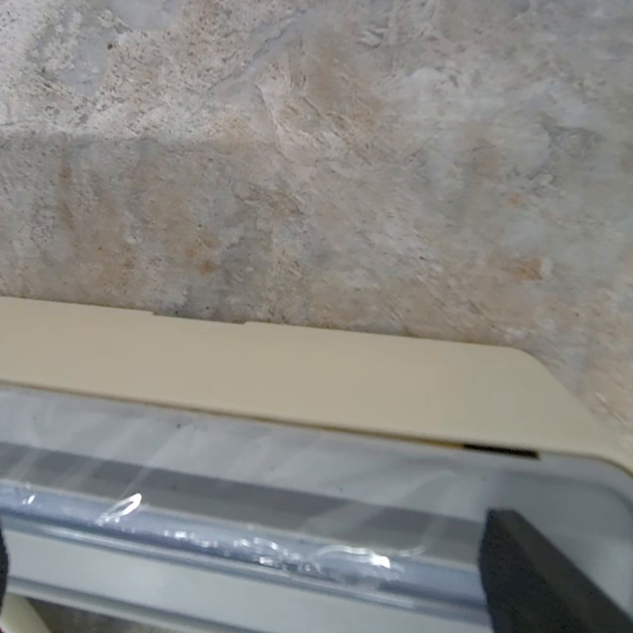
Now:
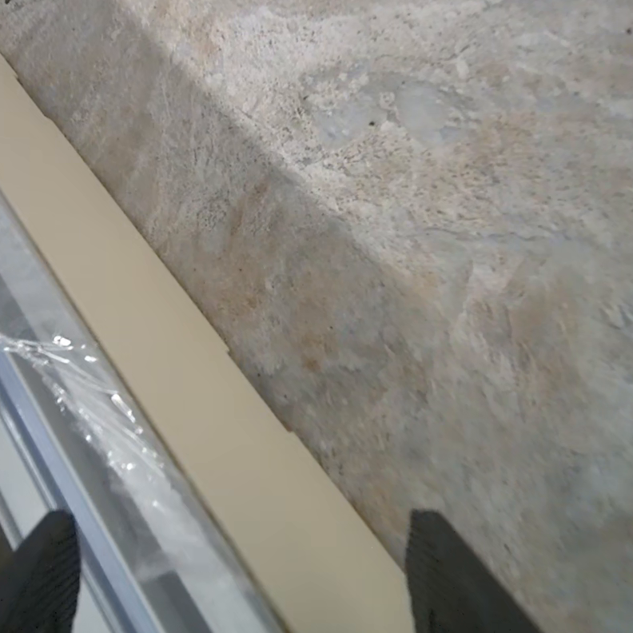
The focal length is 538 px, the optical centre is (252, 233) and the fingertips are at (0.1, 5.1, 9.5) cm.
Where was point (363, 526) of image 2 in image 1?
[333, 331]
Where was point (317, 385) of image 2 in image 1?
[223, 277]
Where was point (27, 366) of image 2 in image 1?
out of view
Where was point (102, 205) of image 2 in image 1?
out of view
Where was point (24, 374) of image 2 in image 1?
out of view
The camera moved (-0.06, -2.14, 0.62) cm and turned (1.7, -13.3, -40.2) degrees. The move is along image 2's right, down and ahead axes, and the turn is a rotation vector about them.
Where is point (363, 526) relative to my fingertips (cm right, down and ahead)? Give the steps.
In image 1: (333, 331)
Lens distortion: small, but non-square pixels can throw off triangulation
Depth ≈ 14.8 cm
Right of the camera ≈ 3.1 cm
Down from the camera ≈ 7.5 cm
From the fingertips = (right, down, depth) − fingertips = (3.1, 7.5, 14.8) − (0.1, 5.1, 9.5) = (3.0, 2.4, 5.3) cm
Is that point where the fingertips would close? no
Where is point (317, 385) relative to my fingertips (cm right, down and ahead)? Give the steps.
In image 1: (223, 277)
Lens distortion: small, but non-square pixels can throw off triangulation
Depth ≈ 16.4 cm
Right of the camera ≈ 2.0 cm
Down from the camera ≈ 4.3 cm
From the fingertips = (right, down, depth) − fingertips = (2.0, 4.3, 16.4) − (0.1, 5.1, 9.5) = (1.9, -0.8, 6.9) cm
Is that point where the fingertips would close? no
